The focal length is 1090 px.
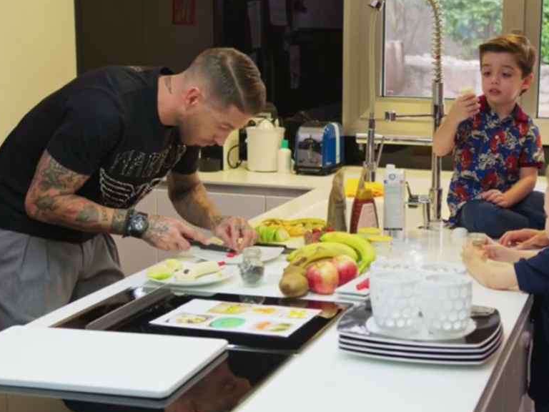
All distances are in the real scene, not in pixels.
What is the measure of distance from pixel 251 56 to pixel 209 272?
222 cm

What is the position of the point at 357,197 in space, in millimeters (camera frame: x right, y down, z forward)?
(218, -22, 2889)

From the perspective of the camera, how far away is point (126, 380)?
1.76m

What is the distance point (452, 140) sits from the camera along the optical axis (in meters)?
2.92

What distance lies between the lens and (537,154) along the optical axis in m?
2.99

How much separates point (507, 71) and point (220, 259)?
3.06ft

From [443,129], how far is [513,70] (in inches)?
9.7

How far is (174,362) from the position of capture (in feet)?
6.02

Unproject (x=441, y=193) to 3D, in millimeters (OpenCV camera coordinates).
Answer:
(478, -37, 3106)

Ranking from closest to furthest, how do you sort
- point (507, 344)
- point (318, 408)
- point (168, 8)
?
point (318, 408)
point (507, 344)
point (168, 8)

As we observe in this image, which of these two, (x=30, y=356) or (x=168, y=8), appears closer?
(x=30, y=356)

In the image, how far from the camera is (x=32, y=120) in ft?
8.86

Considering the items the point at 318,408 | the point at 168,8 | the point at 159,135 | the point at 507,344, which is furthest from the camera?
the point at 168,8

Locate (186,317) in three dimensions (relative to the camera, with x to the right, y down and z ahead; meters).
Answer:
(-0.17, 0.22, 2.15)

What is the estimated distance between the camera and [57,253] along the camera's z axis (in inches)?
109

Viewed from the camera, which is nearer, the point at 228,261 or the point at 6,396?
the point at 6,396

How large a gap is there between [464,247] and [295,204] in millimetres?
1074

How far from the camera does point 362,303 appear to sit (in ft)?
7.07

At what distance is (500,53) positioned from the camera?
2887mm

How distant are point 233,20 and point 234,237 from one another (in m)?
2.00

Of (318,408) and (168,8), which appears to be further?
(168,8)

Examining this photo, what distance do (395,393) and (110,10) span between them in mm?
3147

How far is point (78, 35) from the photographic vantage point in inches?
181
